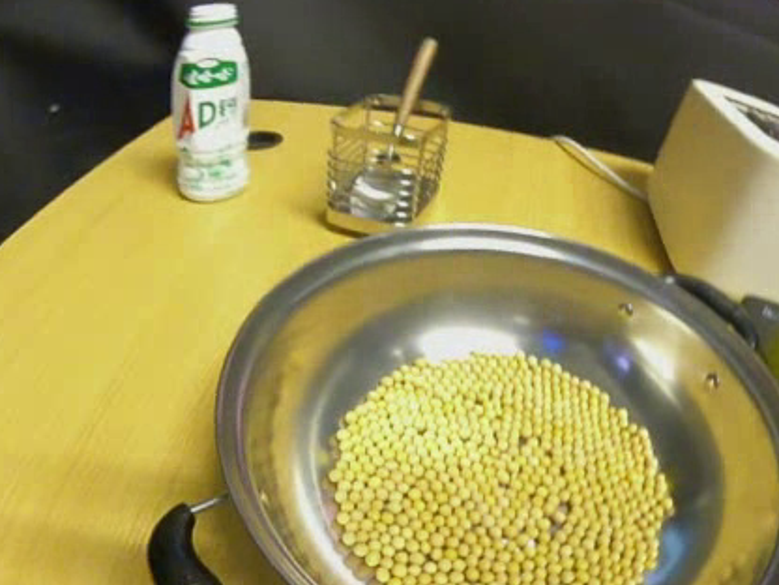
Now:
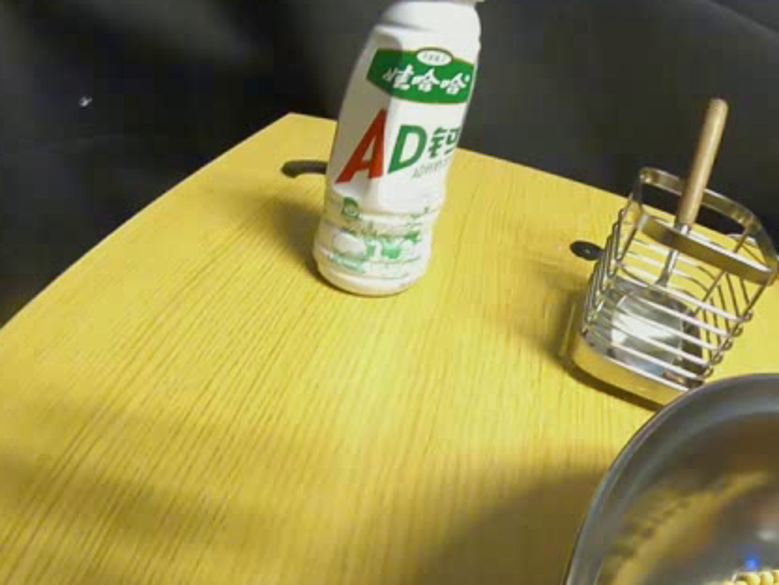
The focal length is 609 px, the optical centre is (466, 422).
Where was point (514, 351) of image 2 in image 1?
[294, 221]
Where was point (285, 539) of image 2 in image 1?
[127, 310]
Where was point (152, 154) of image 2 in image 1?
[108, 141]
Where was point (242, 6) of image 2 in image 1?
[155, 27]
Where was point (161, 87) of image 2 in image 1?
[108, 91]
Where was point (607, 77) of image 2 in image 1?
[437, 35]
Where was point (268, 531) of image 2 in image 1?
[120, 307]
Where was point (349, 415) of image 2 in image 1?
[177, 258]
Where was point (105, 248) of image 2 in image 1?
[63, 197]
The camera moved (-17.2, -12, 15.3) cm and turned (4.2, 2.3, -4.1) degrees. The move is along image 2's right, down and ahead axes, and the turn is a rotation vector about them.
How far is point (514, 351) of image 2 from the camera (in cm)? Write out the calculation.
In image 1: (294, 221)
Lens distortion: too large to triangulate
Depth by eye ≈ 31.0 cm
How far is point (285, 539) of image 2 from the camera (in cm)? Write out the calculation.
In image 1: (127, 310)
Lens distortion: too large to triangulate
Depth by eye ≈ 19.6 cm
